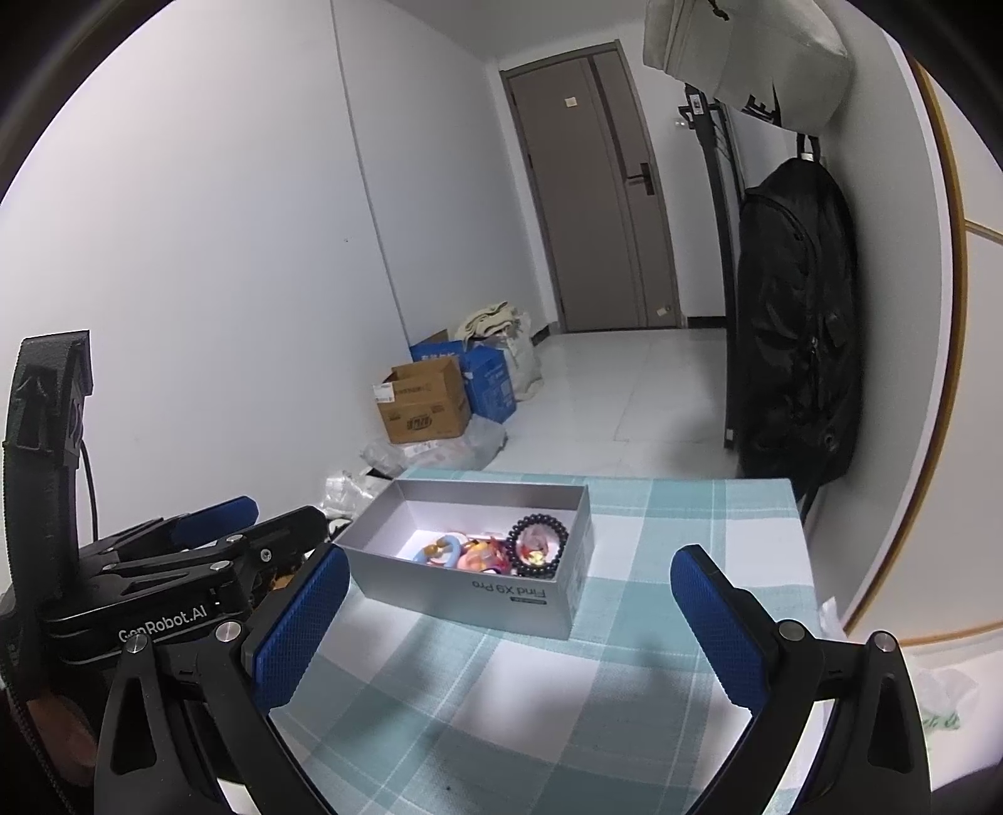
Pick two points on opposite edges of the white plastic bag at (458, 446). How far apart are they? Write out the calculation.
Real span ≈ 46.1 cm
Edges: (375, 468), (505, 434)
Apparent span = sqrt((505 - 375)^2 + (468 - 434)^2) = 134 px
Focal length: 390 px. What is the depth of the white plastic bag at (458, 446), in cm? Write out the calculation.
Distance from the camera = focal length * real span / apparent span = 390 * 46.1 / 134 = 134.2 cm
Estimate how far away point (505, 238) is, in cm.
208.9
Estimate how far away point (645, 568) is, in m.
0.270
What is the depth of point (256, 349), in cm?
87.9
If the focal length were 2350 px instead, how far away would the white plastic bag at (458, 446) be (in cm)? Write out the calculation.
Distance from the camera = focal length * real span / apparent span = 2350 * 46.1 / 134 = 808.5 cm
